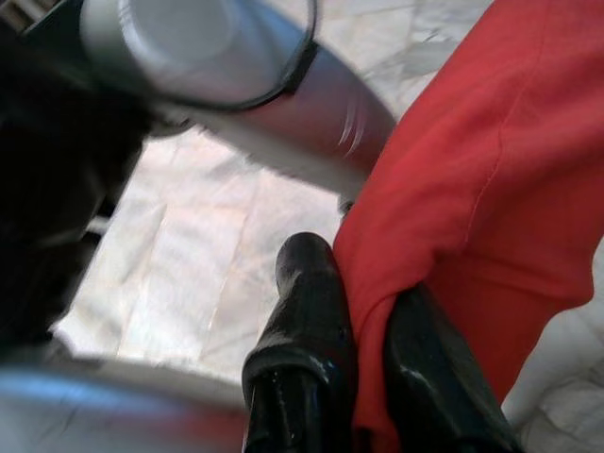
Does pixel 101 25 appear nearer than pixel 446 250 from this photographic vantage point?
No

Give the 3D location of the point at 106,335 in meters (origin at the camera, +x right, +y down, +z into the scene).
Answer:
(-0.510, 0.295, 0.992)

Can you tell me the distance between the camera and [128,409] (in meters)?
0.192

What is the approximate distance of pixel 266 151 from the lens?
0.272 metres

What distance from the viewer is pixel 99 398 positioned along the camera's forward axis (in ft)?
0.643

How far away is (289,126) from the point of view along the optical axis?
0.252m

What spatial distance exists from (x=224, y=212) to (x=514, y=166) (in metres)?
0.947

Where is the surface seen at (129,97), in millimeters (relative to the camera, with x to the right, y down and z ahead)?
(-105, -76, 232)

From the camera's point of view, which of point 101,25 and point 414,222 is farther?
point 101,25

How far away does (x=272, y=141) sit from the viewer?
0.261 meters

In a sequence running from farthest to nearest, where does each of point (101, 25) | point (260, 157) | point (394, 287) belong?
point (260, 157) > point (101, 25) > point (394, 287)

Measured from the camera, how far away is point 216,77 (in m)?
0.223

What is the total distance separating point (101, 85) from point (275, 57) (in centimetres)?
10.3

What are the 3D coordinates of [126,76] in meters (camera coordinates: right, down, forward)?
(-0.101, -0.083, 0.219)

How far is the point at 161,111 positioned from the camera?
0.245 metres

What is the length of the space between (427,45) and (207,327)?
0.891 metres

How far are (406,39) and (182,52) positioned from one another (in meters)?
0.963

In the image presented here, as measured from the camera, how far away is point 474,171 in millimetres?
77

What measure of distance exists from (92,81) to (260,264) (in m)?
0.703

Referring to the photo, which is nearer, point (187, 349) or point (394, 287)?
point (394, 287)

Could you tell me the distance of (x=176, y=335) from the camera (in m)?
0.910

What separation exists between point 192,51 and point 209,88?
0.021m

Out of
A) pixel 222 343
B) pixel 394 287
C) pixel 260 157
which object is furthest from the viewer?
pixel 222 343
